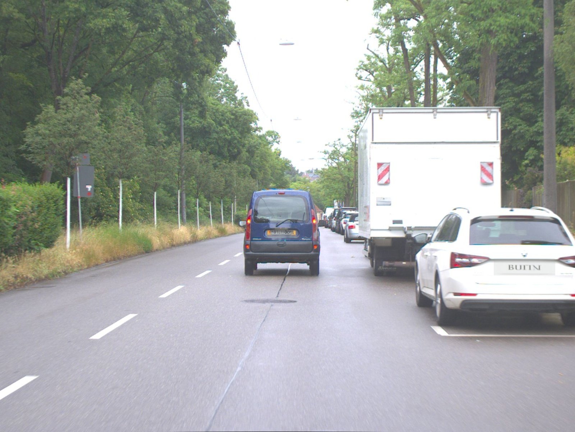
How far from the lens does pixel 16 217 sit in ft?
79.7

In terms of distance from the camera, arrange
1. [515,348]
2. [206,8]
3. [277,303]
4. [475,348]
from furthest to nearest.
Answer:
[206,8]
[277,303]
[515,348]
[475,348]

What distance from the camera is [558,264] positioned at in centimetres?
1437

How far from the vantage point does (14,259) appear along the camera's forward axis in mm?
24965

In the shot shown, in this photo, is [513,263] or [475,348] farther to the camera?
[513,263]

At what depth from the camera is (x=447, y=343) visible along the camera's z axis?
1354cm

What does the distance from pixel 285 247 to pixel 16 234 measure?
5415mm

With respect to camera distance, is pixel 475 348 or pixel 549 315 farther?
pixel 549 315

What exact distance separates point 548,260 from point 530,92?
1431 inches

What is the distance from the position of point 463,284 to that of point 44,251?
1398 cm

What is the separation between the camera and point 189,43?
55609 mm

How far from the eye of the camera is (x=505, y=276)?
14.4 metres

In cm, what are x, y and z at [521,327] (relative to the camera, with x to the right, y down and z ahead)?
(277, 131, 1462)

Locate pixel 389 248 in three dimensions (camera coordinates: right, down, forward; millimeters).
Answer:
(1972, 620, 23938)

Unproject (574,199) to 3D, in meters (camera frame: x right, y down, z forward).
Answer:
(9.21, -0.52, 39.66)

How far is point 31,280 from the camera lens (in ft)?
80.4

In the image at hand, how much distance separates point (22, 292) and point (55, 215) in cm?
471

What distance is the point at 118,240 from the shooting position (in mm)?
36066

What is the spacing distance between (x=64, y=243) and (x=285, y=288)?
8.15m

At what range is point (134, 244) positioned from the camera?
3774 cm

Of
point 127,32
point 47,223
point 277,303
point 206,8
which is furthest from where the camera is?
point 206,8

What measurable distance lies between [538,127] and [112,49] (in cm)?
2093

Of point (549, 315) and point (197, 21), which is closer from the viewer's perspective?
point (549, 315)
